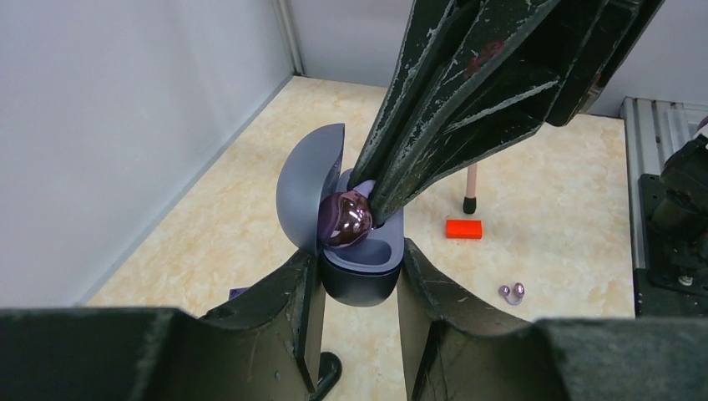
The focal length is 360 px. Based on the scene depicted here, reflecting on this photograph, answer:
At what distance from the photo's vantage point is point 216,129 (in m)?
0.741

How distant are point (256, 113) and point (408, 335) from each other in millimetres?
781

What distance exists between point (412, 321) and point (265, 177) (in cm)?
58.9

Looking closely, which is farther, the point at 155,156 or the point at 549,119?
the point at 155,156

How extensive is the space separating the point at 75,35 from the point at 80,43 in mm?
11

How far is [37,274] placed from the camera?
0.491 m

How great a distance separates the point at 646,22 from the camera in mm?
109

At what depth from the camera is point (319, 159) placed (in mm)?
114

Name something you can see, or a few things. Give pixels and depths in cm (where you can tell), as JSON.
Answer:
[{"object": "rings", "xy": [509, 294]}, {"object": "charging case", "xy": [305, 192], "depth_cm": 10.6}, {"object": "glossy earbud", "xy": [344, 224], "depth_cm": 10.8}]

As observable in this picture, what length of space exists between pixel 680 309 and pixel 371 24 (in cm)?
71.1

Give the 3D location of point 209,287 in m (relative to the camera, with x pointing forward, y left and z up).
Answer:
(0.521, 0.219, -0.127)

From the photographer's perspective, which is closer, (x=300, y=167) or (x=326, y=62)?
(x=300, y=167)

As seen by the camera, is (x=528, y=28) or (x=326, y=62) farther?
(x=326, y=62)

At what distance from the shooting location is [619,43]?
11.6 centimetres

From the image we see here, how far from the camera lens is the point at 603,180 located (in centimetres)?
56.8

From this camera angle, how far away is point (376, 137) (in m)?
0.113

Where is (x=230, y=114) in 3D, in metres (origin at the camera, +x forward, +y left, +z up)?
(0.769, 0.276, 0.183)

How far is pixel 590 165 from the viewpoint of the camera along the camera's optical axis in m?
0.590
